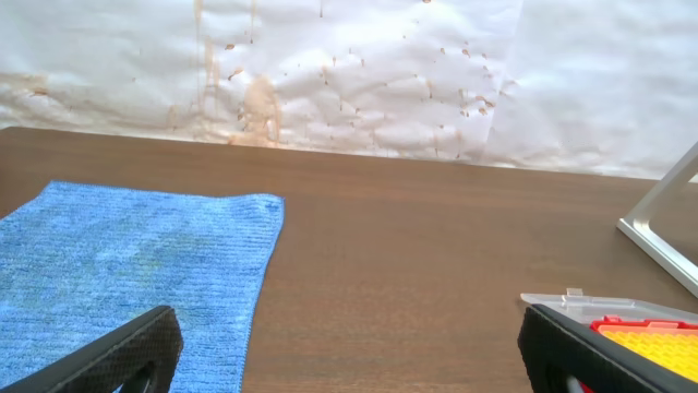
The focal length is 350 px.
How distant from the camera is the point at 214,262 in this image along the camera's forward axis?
1.160ft

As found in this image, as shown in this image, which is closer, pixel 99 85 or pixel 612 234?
pixel 612 234

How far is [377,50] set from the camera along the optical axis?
552 mm

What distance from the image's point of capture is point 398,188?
0.533 m

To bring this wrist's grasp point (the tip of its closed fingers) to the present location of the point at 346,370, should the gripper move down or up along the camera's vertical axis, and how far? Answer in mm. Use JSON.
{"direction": "down", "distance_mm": 96}

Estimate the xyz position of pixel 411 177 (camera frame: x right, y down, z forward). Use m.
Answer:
(0.112, -0.033, 0.570)

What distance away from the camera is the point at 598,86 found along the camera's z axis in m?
0.583

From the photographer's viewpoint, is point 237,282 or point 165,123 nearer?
point 237,282

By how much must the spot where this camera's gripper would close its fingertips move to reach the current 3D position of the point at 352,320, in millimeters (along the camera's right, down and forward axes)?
(9, 72, 214)

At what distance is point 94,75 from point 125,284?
41.8 centimetres

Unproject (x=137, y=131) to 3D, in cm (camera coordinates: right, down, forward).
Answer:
(-35.2, -11.5, 60.6)

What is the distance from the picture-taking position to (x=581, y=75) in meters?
0.575

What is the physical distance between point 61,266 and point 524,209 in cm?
56.2

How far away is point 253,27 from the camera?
0.536m

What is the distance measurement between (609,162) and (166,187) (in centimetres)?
74.8

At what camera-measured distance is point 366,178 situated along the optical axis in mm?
552

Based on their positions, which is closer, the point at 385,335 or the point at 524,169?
the point at 385,335

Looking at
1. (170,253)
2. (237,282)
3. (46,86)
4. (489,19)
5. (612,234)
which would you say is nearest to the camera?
(237,282)

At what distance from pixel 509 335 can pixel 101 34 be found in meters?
0.674

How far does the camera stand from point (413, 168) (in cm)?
59.6

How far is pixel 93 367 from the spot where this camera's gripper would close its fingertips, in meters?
0.057

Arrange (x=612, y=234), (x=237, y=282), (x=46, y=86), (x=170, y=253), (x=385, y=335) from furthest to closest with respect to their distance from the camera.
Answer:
(x=46, y=86) → (x=612, y=234) → (x=170, y=253) → (x=237, y=282) → (x=385, y=335)

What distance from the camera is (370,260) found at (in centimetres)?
38.3

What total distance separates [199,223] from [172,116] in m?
0.278

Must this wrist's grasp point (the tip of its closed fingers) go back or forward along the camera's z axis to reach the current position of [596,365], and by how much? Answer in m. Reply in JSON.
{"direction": "back", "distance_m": 0.030}

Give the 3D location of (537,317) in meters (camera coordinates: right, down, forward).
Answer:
(0.048, 0.029, 0.086)

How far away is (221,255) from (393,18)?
1.388 feet
